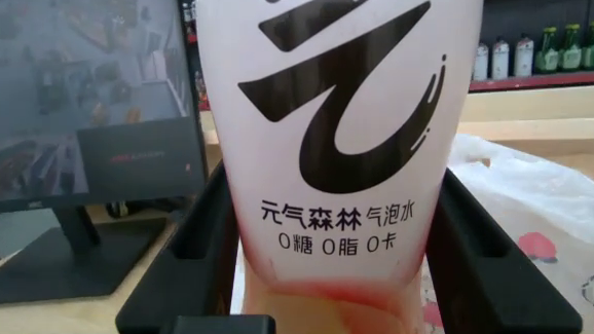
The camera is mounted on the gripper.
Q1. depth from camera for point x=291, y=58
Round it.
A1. 0.06 meters.

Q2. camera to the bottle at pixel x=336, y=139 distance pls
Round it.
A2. 0.07 meters.

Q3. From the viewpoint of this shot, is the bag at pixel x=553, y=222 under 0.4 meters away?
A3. Yes.

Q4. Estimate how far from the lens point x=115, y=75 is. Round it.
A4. 0.44 meters.

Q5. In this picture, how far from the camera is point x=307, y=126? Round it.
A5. 0.07 meters.

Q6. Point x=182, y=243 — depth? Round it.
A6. 0.08 meters.

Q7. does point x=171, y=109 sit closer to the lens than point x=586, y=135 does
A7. No.

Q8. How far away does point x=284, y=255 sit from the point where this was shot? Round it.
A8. 0.09 meters.

